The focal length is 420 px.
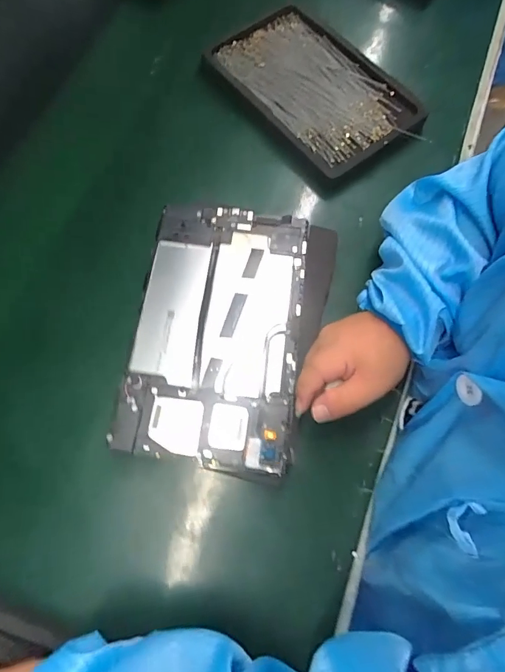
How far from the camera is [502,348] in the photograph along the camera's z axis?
0.26 m

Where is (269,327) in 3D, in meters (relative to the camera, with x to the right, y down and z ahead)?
(0.015, -0.009, 0.386)

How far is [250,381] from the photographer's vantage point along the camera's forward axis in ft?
1.21

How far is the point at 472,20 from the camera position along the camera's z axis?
53.6 cm

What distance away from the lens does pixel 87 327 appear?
0.53m

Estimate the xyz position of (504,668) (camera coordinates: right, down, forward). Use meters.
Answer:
(0.092, 0.121, 0.168)

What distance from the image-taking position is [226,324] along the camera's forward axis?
0.39m

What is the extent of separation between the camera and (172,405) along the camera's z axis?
14.27 inches

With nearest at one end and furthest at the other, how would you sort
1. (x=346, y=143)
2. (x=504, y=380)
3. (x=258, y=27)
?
(x=504, y=380) < (x=346, y=143) < (x=258, y=27)

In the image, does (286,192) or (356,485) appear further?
(286,192)

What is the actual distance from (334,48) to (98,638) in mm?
617

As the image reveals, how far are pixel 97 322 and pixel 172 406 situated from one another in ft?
0.76

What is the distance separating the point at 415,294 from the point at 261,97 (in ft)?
0.99

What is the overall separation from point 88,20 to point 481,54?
1.854ft

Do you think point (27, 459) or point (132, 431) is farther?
point (27, 459)

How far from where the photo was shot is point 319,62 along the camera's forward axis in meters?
0.48

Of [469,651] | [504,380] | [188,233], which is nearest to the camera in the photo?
[469,651]

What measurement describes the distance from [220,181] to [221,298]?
0.26m

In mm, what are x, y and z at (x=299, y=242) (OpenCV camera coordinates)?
(45, -94, 408)

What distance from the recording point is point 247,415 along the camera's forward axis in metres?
0.36

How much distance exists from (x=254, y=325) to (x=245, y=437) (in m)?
0.10

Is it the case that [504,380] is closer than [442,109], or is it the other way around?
[504,380]

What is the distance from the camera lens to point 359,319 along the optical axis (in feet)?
1.19
